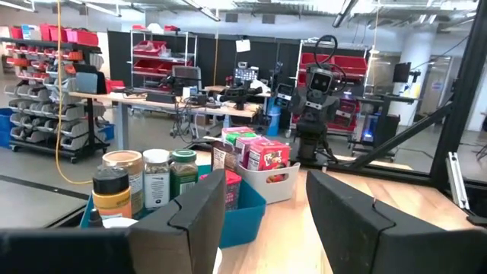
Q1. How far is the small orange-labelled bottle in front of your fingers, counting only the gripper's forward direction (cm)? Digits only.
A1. 18.7

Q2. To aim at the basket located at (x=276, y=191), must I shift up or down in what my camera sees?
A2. down

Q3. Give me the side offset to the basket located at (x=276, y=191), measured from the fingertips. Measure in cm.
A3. right: 5.3

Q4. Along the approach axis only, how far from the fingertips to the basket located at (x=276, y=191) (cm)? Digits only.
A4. 34.8

